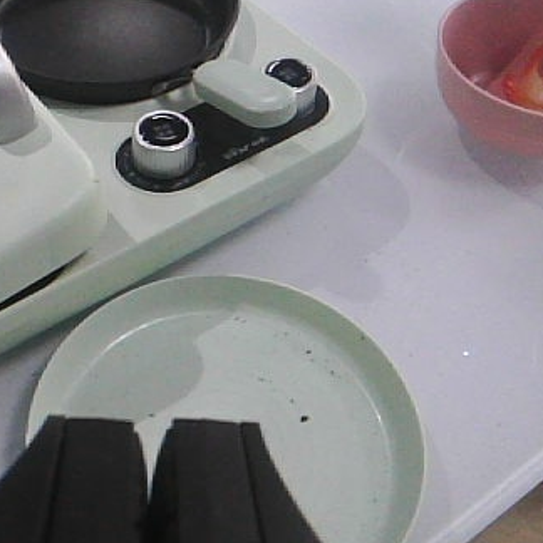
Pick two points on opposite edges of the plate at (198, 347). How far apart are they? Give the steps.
True size ≈ 17.9 cm
Opposite edges: (79, 325), (421, 481)
Apparent size = √((421 − 79)² + (481 − 325)²) = 376 px
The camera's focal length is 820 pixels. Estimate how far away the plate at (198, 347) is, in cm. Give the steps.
Distance = focal length × true size / apparent size = 820 × 17.9 / 376 = 39.0 cm
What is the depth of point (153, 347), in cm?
43.1
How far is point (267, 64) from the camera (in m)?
0.461
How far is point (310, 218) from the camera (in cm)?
49.5
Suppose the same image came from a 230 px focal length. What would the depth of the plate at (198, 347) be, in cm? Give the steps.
Distance = focal length × true size / apparent size = 230 × 17.9 / 376 = 10.9 cm
